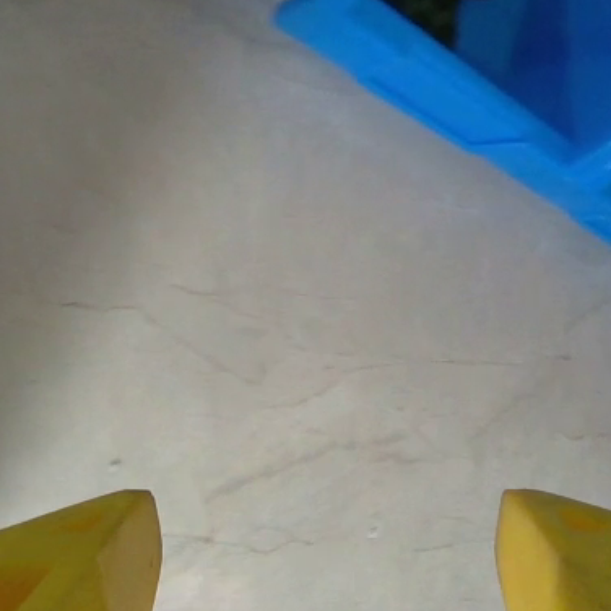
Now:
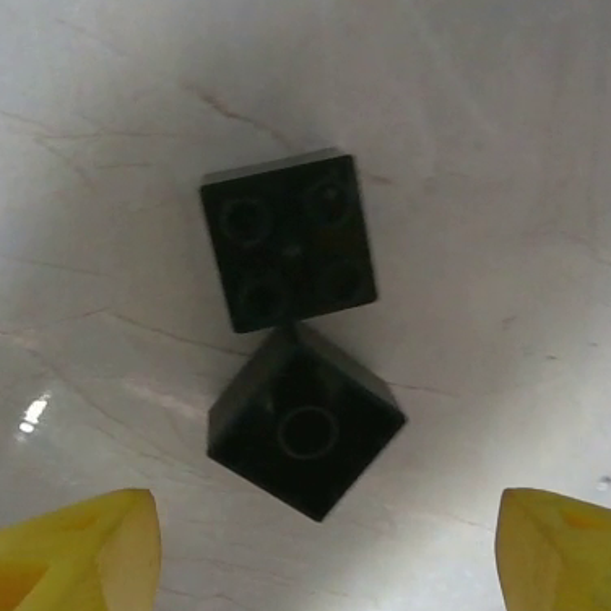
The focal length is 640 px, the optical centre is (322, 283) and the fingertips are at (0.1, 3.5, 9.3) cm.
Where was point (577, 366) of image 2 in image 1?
[58, 383]
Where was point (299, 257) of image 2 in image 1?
out of view
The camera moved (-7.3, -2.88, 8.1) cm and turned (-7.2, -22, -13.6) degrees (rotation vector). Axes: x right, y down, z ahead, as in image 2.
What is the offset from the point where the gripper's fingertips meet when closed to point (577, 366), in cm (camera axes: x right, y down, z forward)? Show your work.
In image 1: (58, 383)
Lens distortion: small
Without the rotation = (58, 383) rotated by (7.2, 22, 13.6) degrees = (311, 266)
Disparity in x = 311 - 577 = -266 px
Pixels from centre = 311 - 322 = -11 px
Depth = (focal length * move right - pixels from centre * move ahead) / disparity = (640 * (-7.3) - (-11) * 8.1) / (-266) = (-4672 - (-89.1)) / (-266) = -4582.9 / (-266) = 17.2 cm
Right of the camera = (x - centre x) * depth / focal length = (577 - 322) * 17.2 / 640 = 6.9 cm
Down from the camera = (y - centre y) * depth / focal length = (366 - 283) * 17.2 / 640 = 2.2 cm
From the fingertips = (right, down, depth) - fingertips = (6.9, 2.2, 17.2) - (0.1, 3.5, 9.3) = (6.8, -1.3, 7.9) cm
If I closed now, would that point be between the fingertips? no
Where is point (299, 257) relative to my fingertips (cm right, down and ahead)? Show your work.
In image 1: out of view, so can't triangulate
Depth ≈ 13.1 cm
Right of the camera = (x - centre x) * depth / focal length = (299 - 322) * 13.1 / 640 = -0.5 cm
Down from the camera = (y - centre y) * depth / focal length = (257 - 283) * 13.1 / 640 = -0.5 cm
From the fingertips = (right, down, depth) - fingertips = (-0.5, -0.5, 13.1) - (0.1, 3.5, 9.3) = (-0.6, -4.0, 3.8) cm
If I closed now, would that point be between the fingertips? no
